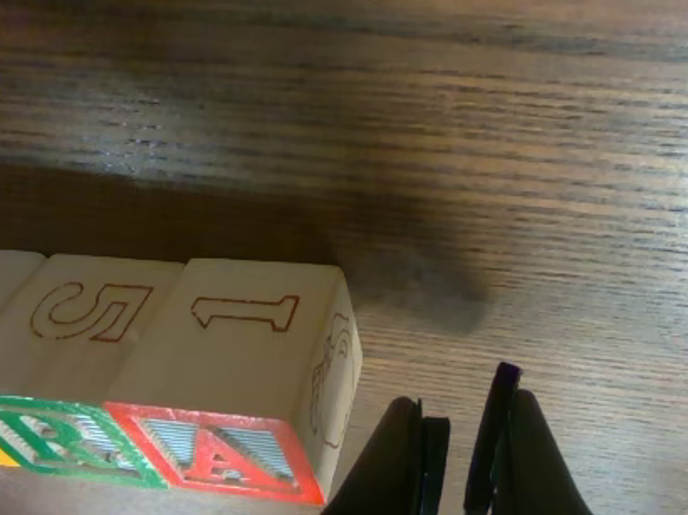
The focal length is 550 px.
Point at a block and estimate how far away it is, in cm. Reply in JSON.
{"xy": [235, 386], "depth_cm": 7.9}
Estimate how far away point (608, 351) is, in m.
0.103
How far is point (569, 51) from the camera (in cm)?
6.5
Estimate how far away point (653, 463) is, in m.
0.128
